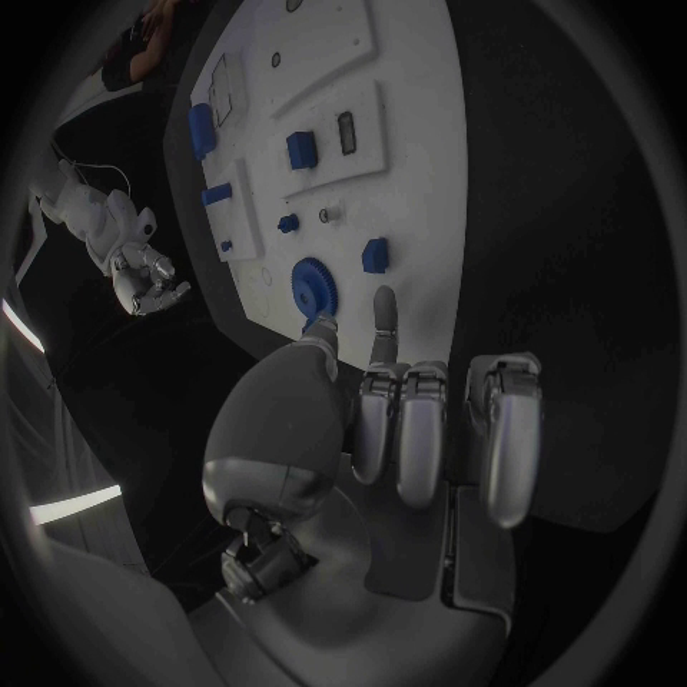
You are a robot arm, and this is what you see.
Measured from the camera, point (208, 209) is 24 cm away.
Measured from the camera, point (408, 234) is 12 cm away.
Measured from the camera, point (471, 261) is 11 cm away.
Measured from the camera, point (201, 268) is 45 cm away.
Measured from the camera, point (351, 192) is 13 cm away.
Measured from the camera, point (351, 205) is 13 cm away.
